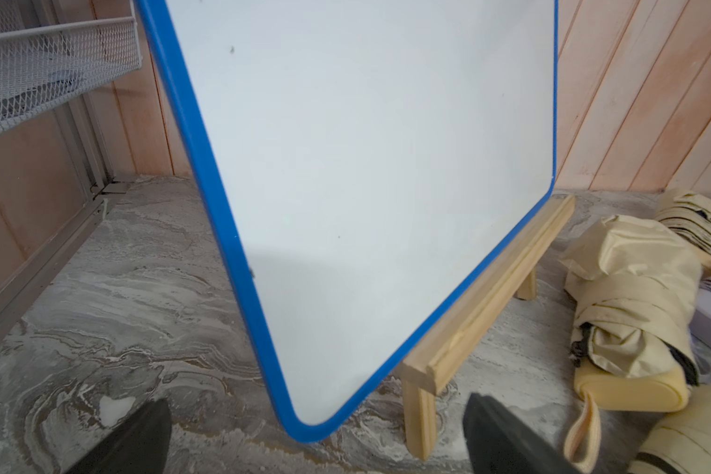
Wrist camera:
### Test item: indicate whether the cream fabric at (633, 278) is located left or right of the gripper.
Right, judging by the image.

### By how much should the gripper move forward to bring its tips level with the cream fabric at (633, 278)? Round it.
The cream fabric at (633, 278): 0.13 metres.

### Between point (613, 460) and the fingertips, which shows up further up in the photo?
In the photo, the fingertips appear further up.

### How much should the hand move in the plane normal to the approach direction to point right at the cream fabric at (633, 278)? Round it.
It's 0.24 metres to the right and 0.05 metres down in the gripper's frame.

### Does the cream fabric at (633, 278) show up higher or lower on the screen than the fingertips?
The cream fabric at (633, 278) is higher in the image.

